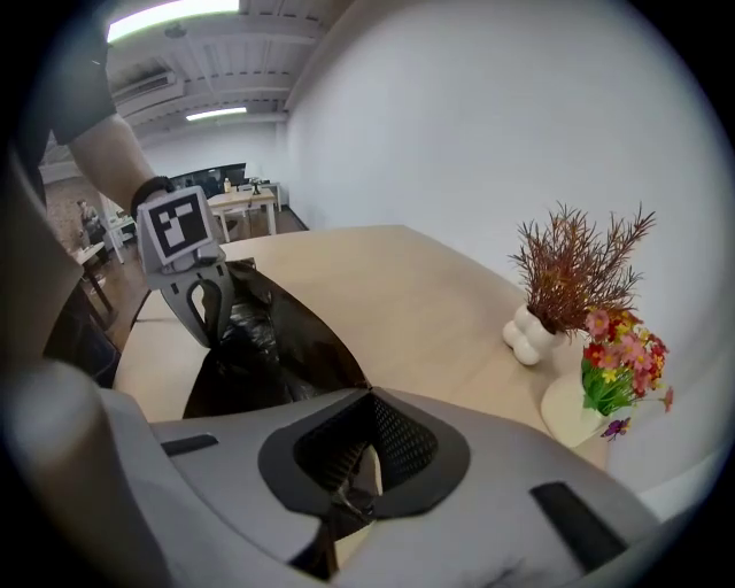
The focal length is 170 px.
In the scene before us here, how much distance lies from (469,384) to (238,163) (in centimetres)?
550.0

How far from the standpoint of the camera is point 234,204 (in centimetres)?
125.0

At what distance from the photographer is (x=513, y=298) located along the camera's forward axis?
42.4 centimetres

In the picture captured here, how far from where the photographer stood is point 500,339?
29.0 cm

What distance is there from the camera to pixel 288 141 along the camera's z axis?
8.539 feet

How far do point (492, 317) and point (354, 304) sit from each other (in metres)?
0.31

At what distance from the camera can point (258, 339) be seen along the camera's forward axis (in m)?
0.23

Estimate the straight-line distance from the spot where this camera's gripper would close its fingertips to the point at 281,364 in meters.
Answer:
0.15

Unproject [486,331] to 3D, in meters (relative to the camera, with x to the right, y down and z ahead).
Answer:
(0.234, 0.073, 0.305)

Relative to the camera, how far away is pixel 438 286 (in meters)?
0.42

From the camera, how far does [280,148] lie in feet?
10.42

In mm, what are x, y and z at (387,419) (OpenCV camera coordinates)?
(10, 69, 83)

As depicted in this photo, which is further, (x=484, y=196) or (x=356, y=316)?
(x=484, y=196)

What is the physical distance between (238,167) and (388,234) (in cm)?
479.5

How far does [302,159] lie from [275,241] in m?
2.50

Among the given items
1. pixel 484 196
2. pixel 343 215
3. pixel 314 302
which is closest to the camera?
pixel 314 302

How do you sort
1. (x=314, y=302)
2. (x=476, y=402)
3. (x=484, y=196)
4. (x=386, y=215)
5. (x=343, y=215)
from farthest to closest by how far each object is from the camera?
(x=343, y=215) > (x=386, y=215) > (x=484, y=196) > (x=314, y=302) > (x=476, y=402)

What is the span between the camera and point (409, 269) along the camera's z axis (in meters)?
0.48

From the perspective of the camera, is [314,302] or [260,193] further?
[260,193]

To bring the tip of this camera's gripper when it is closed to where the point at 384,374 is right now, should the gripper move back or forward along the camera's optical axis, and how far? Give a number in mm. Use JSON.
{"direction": "forward", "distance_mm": 113}

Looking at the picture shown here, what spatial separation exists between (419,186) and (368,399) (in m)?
0.91

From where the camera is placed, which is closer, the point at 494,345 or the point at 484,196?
the point at 494,345

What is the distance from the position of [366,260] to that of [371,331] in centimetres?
26.3

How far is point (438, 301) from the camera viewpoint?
36.8 centimetres

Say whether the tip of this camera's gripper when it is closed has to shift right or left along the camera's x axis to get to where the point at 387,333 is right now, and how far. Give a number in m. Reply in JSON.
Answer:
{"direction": "right", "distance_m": 0.037}

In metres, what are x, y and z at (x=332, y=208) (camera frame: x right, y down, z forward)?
(-0.380, -0.889, 1.651)

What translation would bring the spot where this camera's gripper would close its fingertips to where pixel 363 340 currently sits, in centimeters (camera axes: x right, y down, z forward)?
(-0.2, 1.8, 15.6)
